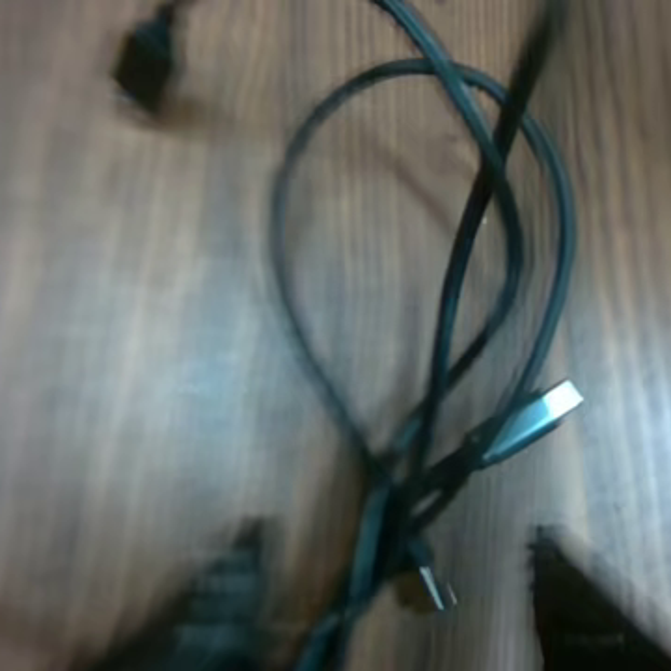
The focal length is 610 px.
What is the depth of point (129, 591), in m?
0.170
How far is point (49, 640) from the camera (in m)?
0.166
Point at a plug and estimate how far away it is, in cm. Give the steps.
Location: (146, 66)
Edges: (124, 42), (175, 61)
Size in the image = √((175 − 124)² + (61 − 42)²) = 54 px
Physical size ≈ 1.5 cm
Distance = focal length × physical size ÷ size in the image = 610 × 1.5 ÷ 54 = 16.9 cm
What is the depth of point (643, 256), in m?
0.204
